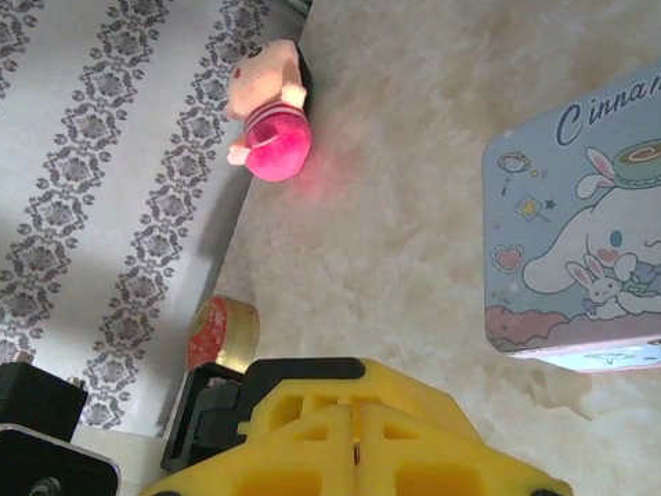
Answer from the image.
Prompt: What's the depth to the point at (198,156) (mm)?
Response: Depth: 786 mm.

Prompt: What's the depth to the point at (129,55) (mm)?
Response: Depth: 717 mm.

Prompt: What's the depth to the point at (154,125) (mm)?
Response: Depth: 747 mm.

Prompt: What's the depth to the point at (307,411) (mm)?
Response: Depth: 146 mm.

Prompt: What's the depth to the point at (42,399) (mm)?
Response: Depth: 137 mm.

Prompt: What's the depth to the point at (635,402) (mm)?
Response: Depth: 280 mm.

